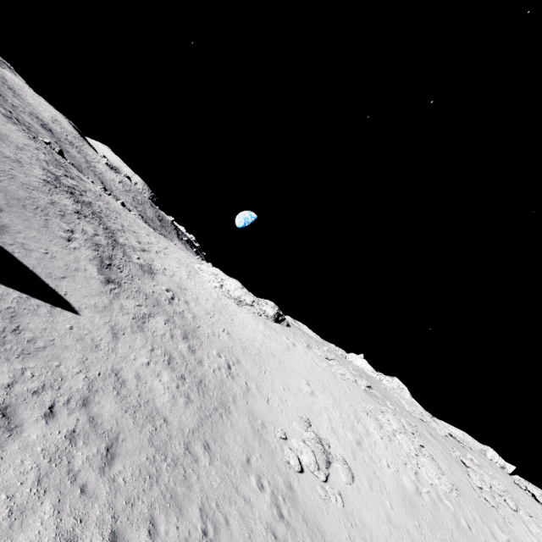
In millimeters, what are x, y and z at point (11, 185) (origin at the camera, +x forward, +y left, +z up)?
(16328, 15639, 5128)

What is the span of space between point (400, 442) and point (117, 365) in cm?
2315

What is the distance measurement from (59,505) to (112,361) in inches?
228

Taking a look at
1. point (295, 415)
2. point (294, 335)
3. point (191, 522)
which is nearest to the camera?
point (191, 522)

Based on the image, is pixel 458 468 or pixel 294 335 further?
pixel 294 335

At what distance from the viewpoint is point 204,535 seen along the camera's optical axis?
7727 mm

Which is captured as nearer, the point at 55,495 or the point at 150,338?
the point at 55,495

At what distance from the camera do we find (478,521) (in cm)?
1934

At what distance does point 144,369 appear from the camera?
40.4 ft

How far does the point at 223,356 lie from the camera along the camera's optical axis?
19.2 m

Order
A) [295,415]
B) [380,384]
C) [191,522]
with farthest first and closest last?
[380,384] → [295,415] → [191,522]

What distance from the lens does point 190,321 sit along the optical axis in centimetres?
2066

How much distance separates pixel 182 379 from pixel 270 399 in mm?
7030

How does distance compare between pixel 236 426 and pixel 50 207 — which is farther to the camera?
pixel 50 207

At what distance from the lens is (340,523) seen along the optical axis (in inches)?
491

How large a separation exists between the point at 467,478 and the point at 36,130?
9761cm

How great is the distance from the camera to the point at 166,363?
552 inches

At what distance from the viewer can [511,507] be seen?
24469 mm

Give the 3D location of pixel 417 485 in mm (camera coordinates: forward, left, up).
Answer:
(18984, -10234, -15039)

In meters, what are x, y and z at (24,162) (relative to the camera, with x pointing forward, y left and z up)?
(21.73, 19.73, 8.73)

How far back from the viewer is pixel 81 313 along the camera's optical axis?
1221 centimetres

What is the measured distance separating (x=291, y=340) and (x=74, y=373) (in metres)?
25.3

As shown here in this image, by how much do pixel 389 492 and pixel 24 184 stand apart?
101ft
